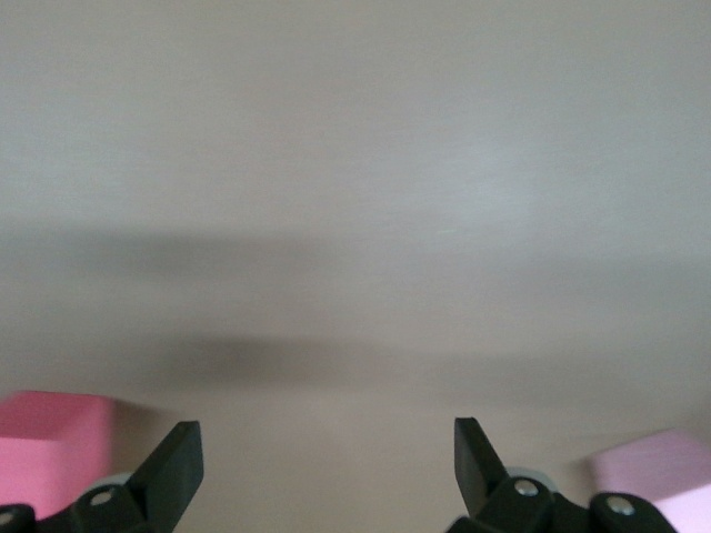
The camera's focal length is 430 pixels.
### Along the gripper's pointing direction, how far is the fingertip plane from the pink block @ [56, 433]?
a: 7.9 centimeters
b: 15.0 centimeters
a

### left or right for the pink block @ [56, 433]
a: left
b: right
a

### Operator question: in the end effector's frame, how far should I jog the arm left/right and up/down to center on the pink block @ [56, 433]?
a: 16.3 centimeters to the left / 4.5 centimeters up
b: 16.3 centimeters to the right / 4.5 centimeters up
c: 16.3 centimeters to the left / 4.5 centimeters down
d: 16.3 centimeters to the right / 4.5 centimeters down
c

